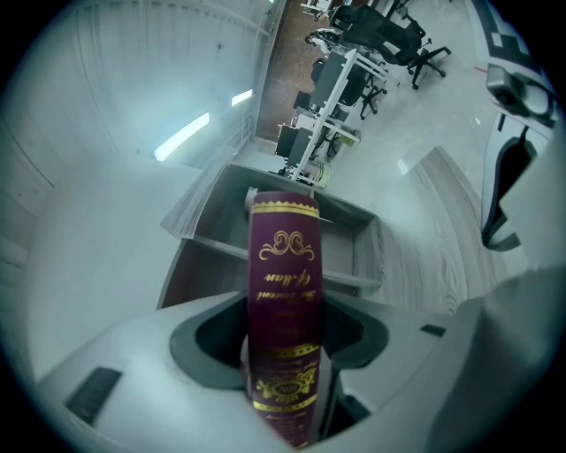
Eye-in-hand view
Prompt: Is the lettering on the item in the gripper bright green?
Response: No, the lettering on it is gold.

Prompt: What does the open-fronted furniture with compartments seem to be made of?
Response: It seems to be made of wood or wood-look board.

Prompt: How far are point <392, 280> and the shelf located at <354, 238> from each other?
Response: 25.4 cm

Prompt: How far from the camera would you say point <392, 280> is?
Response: 30.2 cm

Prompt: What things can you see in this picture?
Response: I can see a gripper holding a dark red item that looks like a book, a grey shelf unit, office chairs, desks and ceiling lights.

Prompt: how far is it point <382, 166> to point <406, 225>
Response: 147.4 cm

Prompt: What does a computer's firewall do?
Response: Blocks unwanted network traffic

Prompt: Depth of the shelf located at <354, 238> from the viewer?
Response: 53.6 cm

